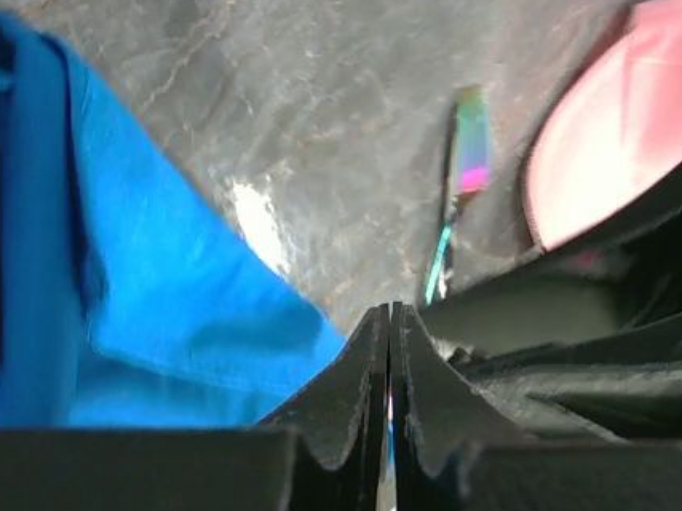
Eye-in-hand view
[INFO] estimated 3D distance, the point at (638,50) to the point at (566,334) (millimetres): 277
[INFO] depth to the point at (320,412) (millimetres): 84
[INFO] range to the point at (550,356) (millimetres): 158
[INFO] the point at (679,374) distance from lens (millimetres): 138
[INFO] camera depth of the point at (639,257) (millimetres): 168
[INFO] deeper of the point at (638,50) and the point at (566,334): point at (638,50)
[INFO] the point at (213,304) z distance from camera (millimetres): 203
